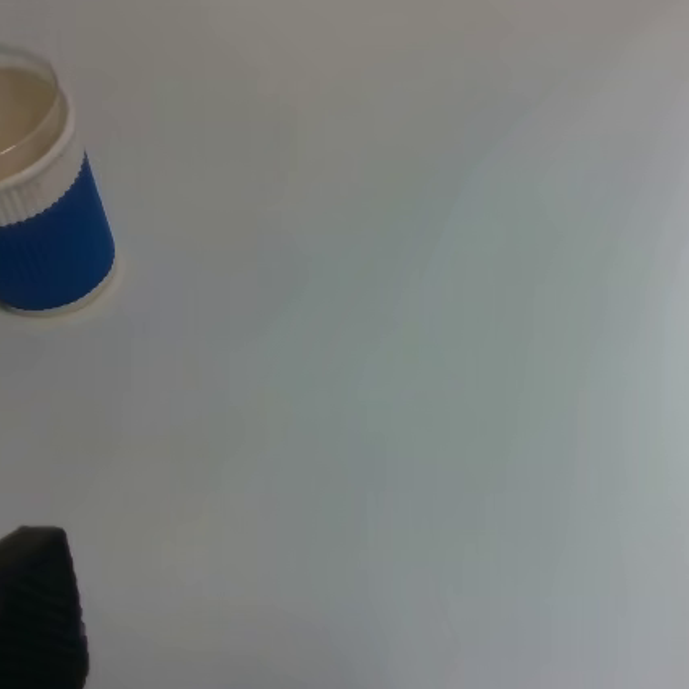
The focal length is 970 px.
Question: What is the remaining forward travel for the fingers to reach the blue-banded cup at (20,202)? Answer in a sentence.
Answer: The approach depth from the fingertips to the blue-banded cup at (20,202) is about 27.7cm.

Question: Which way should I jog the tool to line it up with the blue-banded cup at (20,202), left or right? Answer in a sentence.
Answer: The side of the gripper that the blue-banded cup at (20,202) is on is the left.

